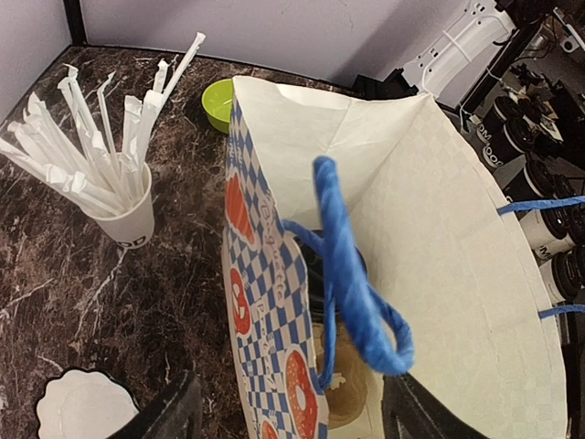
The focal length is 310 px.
Question: Quick one: depth of pixel x=104, y=219?
Answer: I'd say 28.3cm.

Question: Work out how far pixel x=129, y=80 is from pixel x=104, y=219.
Answer: It's about 39.4cm.

Question: please estimate depth for pixel x=203, y=341
Answer: About 35.1cm.

Question: How far away does pixel x=463, y=265 sit from the point where this was shot?
Answer: Around 20.5cm.

Question: Give me the range from the camera to pixel x=490, y=306.
Answer: 18.3cm.

Question: How far off is pixel x=373, y=164 from whoever took this picture?
Answer: It's roughly 25.9cm from the lens.

Question: Checking: how far is pixel x=473, y=307 from my camera right now?
Answer: 19.6cm, roughly.

Question: How far is pixel x=463, y=265 away from pixel x=373, y=164?
Answer: I'd say 11.3cm.

